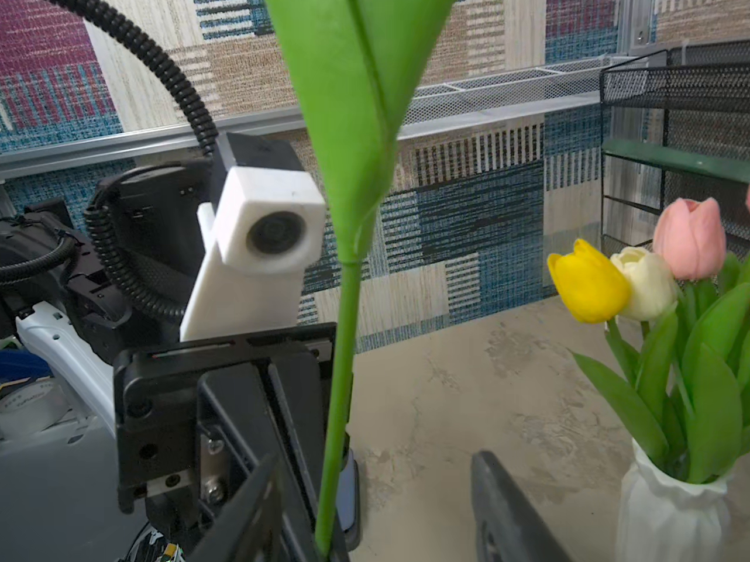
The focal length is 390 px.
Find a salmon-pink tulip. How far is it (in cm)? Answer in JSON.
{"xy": [691, 248], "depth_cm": 21.9}
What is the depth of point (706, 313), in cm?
21.5
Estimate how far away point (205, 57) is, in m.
0.562
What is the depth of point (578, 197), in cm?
78.5
